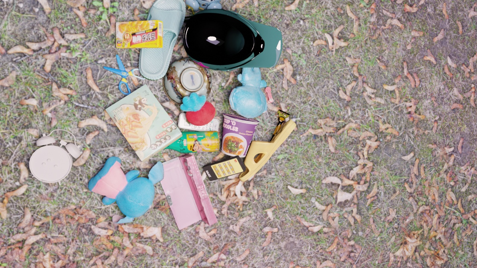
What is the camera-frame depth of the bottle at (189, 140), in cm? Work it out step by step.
Opposite edges: (166, 147), (219, 147)
Physical span across the line of sight: about 16.8 cm
Apparent span = 219 - 166 = 53 px
Focal length: about 340 px
Depth = focal length * physical span / apparent span = 340 * 16.8 / 53 = 107.8 cm
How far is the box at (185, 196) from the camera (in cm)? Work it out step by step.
Opposite edges: (183, 154), (209, 225)
Physical span across the line of sight: about 23.8 cm
Apparent span = sqrt((209 - 183)^2 + (225 - 154)^2) = 76 px
Depth = focal length * physical span / apparent span = 340 * 23.8 / 76 = 106.5 cm
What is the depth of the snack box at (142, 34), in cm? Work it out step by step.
Opposite edges: (115, 34), (163, 33)
Physical span across the line of sight: about 13.8 cm
Apparent span = sqrt((163 - 115)^2 + (34 - 33)^2) = 48 px
Depth = focal length * physical span / apparent span = 340 * 13.8 / 48 = 97.8 cm
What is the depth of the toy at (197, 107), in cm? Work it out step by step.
Opposite edges: (185, 96), (208, 123)
Physical span across the line of sight: about 11.0 cm
Apparent span = sqrt((208 - 185)^2 + (123 - 96)^2) = 35 px
Depth = focal length * physical span / apparent span = 340 * 11.0 / 35 = 106.9 cm
